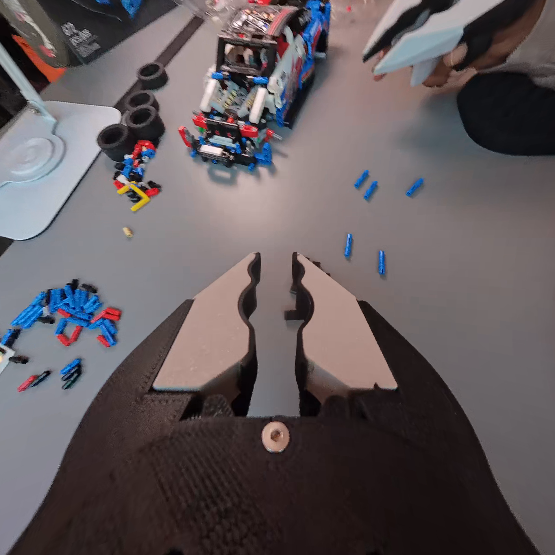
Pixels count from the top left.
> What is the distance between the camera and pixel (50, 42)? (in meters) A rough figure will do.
0.37 meters
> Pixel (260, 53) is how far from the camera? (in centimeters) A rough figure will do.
28 centimeters
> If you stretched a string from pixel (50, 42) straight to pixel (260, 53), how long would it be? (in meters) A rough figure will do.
0.36 meters
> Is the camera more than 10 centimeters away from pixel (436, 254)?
yes
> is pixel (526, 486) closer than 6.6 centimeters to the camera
no
